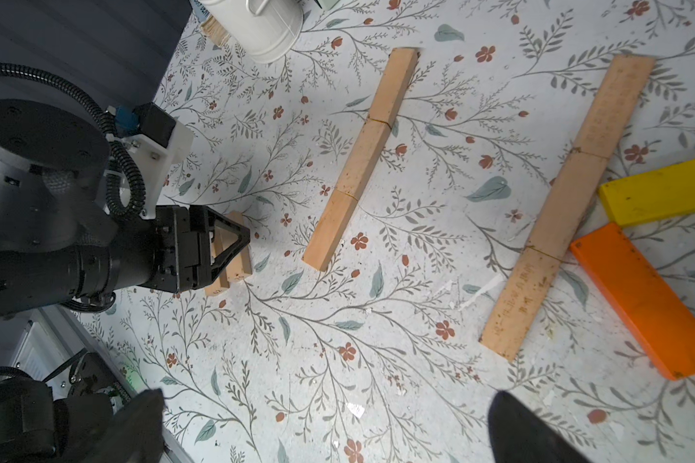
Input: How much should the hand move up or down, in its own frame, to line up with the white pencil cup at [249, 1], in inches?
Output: Shift 5.1 in up.
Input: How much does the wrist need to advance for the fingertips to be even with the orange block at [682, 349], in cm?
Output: The orange block at [682, 349] is 8.1 cm ahead.
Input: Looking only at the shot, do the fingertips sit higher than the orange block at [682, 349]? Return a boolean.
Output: False.
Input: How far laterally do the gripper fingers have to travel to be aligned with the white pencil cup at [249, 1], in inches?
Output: Close to 3.4 in left.
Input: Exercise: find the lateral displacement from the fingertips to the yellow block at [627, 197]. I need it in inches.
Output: Roughly 7.9 in right.
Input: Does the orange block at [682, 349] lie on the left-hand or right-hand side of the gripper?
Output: My answer: right.
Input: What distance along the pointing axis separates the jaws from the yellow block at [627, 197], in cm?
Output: Approx. 14.5 cm.
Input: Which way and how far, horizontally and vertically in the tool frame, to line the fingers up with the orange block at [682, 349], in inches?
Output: Go 8.2 in right and 2.4 in down.
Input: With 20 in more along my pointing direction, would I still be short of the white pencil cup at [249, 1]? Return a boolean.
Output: False
